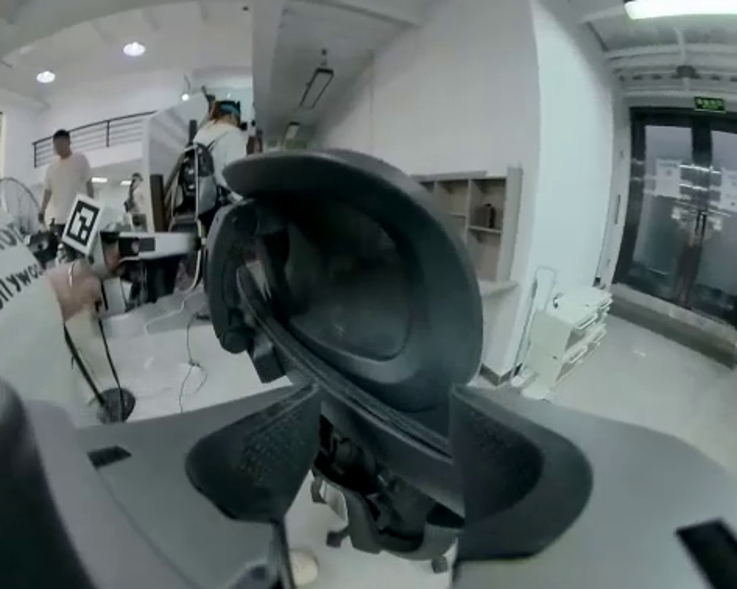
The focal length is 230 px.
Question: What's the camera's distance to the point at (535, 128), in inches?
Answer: 32.4

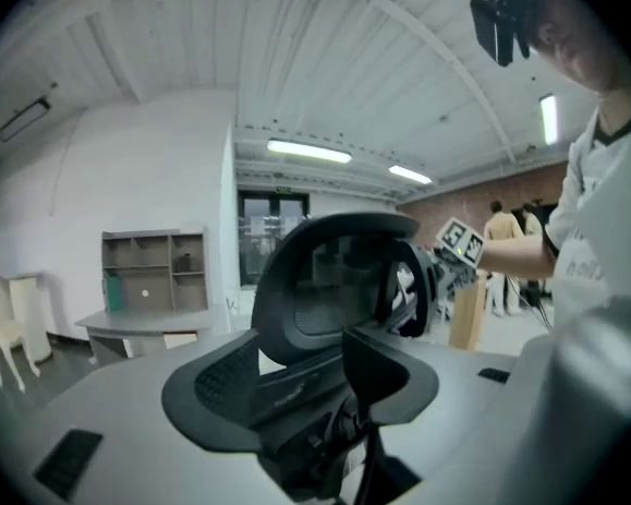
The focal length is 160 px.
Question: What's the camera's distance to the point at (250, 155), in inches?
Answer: 99.6

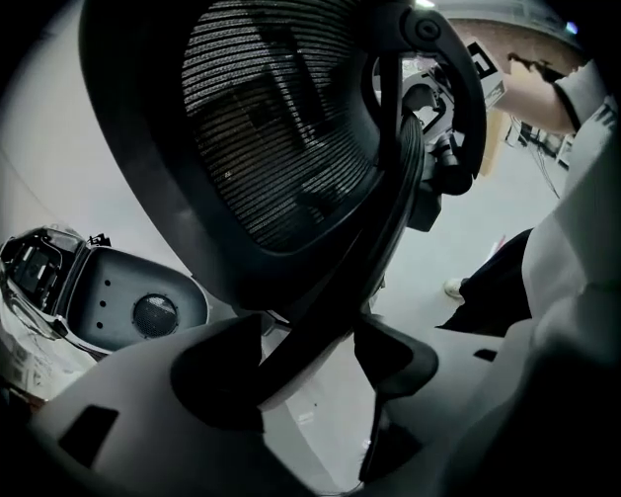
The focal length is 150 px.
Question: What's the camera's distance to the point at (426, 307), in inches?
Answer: 32.1

